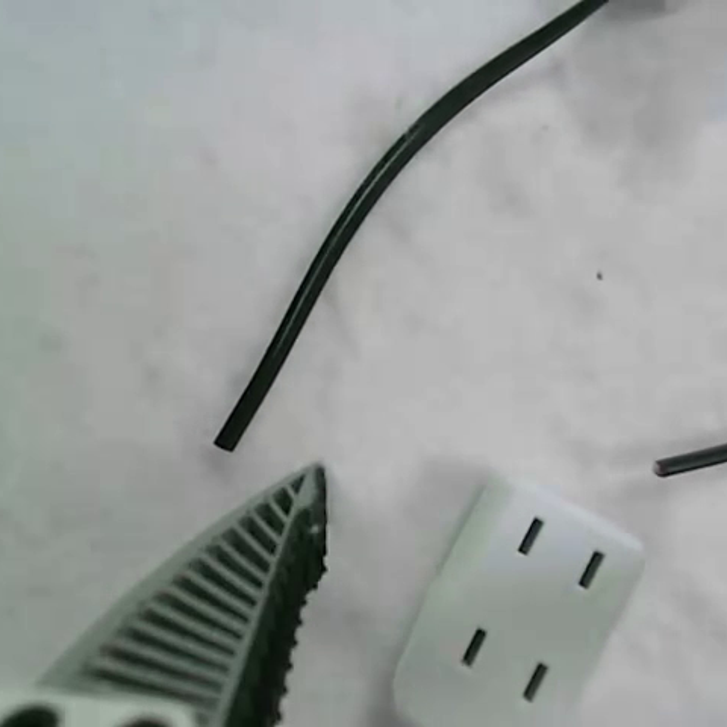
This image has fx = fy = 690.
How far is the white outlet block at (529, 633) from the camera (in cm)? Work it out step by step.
Physical span ≈ 3.5 cm
Endpoints: (431, 584), (593, 666)
Span in pixels = √((593 - 431)² + (666 - 584)²) = 182 px
Distance from the camera = focal length × physical span / span in pixels = 690 × 3.5 / 182 = 13.3 cm
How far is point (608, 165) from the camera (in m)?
0.133
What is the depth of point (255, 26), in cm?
13.5
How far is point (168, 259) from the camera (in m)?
0.136
